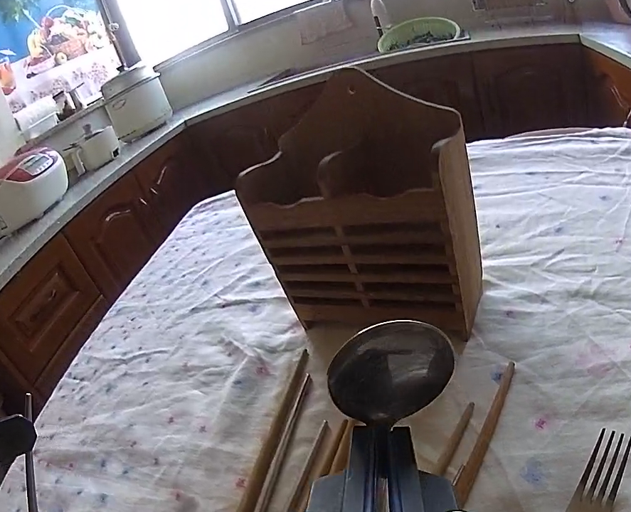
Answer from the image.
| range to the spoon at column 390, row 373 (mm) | 112 |
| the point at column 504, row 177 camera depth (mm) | 470 |
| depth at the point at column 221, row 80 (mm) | 2080 |
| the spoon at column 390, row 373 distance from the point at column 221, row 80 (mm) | 2238 |
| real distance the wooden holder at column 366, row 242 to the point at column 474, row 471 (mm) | 155 |
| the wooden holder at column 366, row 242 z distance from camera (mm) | 281 |
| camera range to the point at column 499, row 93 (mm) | 1240 |
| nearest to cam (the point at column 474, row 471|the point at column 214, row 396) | point at column 474, row 471 |
